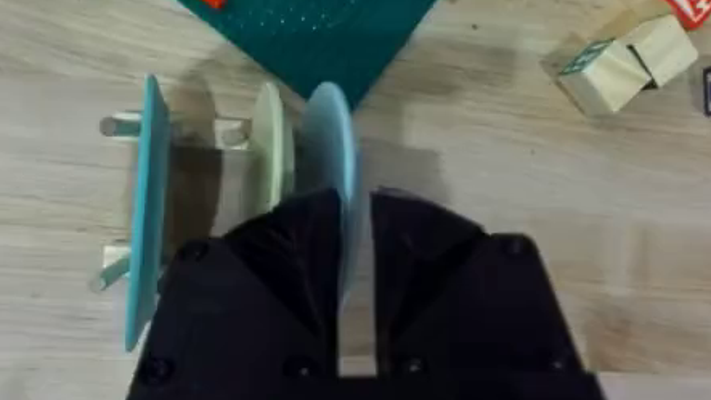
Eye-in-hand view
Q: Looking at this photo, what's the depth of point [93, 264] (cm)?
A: 31.1 cm.
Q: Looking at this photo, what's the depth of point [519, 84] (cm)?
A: 33.6 cm.
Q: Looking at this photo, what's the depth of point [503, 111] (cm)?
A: 33.6 cm.
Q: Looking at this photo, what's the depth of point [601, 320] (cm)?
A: 35.6 cm.
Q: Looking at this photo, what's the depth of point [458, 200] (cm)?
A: 33.7 cm.
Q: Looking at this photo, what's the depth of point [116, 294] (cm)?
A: 31.4 cm.
